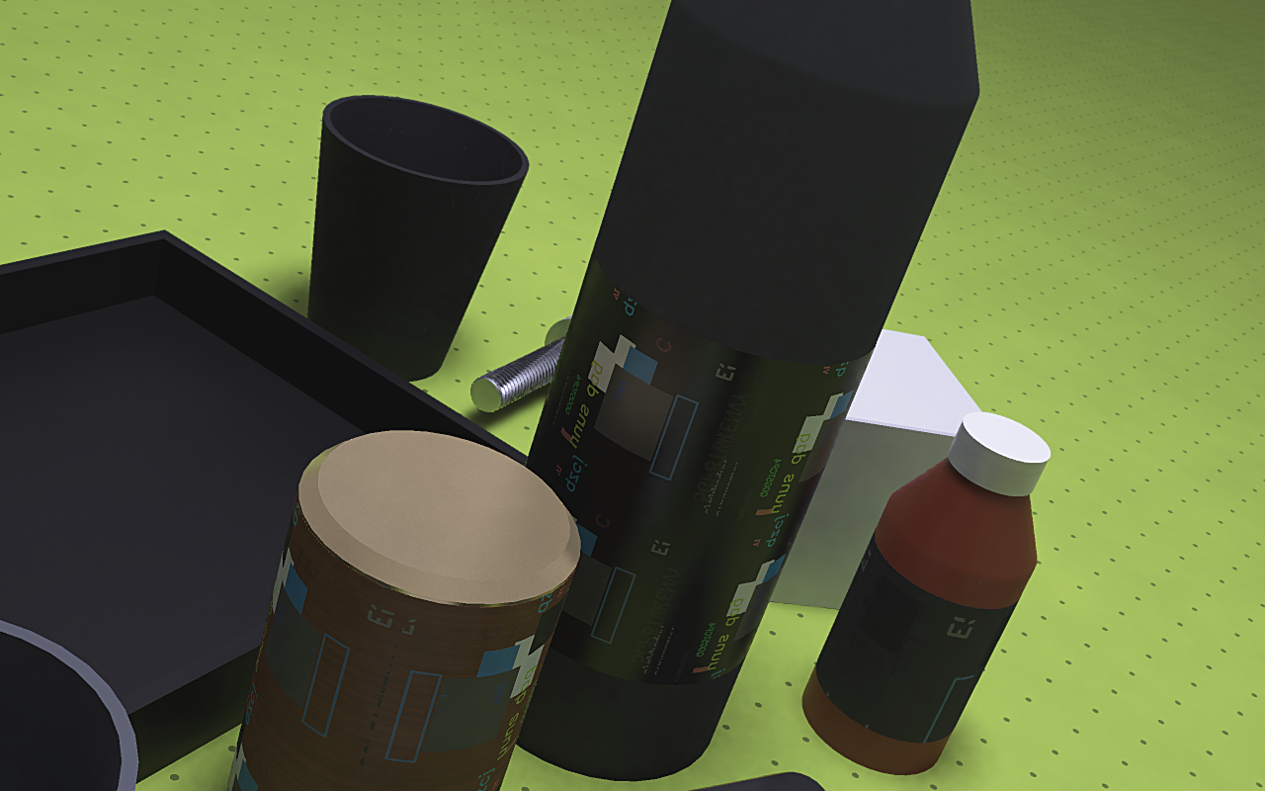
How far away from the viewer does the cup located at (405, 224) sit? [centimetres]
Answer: 63.2 centimeters
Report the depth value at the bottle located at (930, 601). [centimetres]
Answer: 51.3 centimeters
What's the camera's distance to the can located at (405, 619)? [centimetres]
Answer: 37.8 centimeters
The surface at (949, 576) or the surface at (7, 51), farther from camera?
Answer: the surface at (7, 51)
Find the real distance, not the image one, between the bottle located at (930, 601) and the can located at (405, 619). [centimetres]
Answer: 20.3 centimeters
